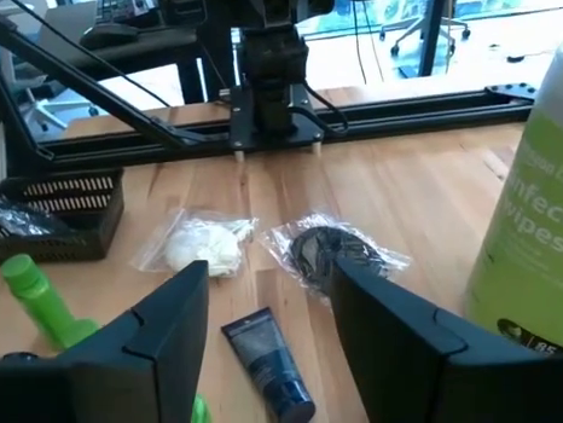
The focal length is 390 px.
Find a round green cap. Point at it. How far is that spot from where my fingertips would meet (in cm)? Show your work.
Where the fingertips would meet: at (276, 272), depth ≈ 10.9 cm
Round green cap: at (22, 273), depth ≈ 28.4 cm
Ahead = object depth - fingertip depth = 28.4 - 10.9 = 17.5 cm
Right of the fingertips ≈ -16.9 cm
Down from the fingertips ≈ 3.1 cm
Distance = √(ahead² + right² + down²) = √(17.5² + (-16.9)² + 3.1²) = 24.5 cm
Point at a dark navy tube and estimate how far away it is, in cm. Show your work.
Position in the image: (253, 334)
Edge pixels: (252, 380), (292, 360)
Span in pixels = √((292 - 252)² + (380 - 360)²) = 45 px
Actual span ≈ 3.3 cm
Depth = focal length × actual span / span in pixels = 390 × 3.3 / 45 = 28.6 cm
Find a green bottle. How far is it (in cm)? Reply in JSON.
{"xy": [54, 313], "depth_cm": 30.8}
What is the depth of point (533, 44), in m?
2.811
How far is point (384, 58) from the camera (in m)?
2.958
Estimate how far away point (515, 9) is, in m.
3.181
